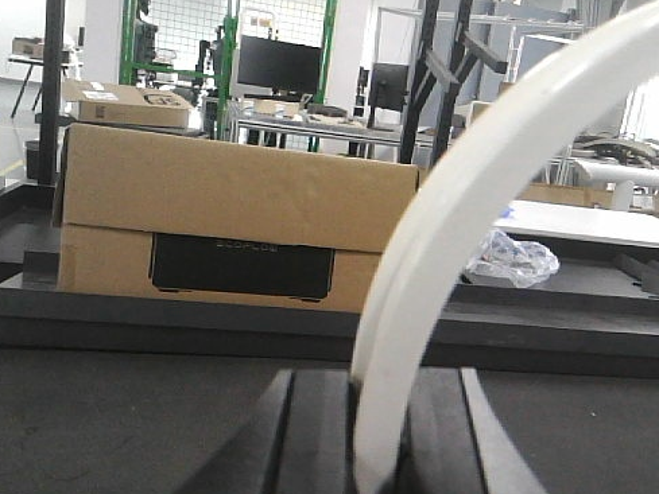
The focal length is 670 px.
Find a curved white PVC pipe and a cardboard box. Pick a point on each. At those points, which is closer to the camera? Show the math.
Curved white PVC pipe: at (572, 89), depth ≈ 8.1 cm
Cardboard box: at (170, 217), depth ≈ 84.8 cm
Depths: 8.1 < 84.8
Answer: curved white PVC pipe
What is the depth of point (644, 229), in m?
2.450
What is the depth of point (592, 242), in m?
2.037
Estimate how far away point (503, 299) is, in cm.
121.3
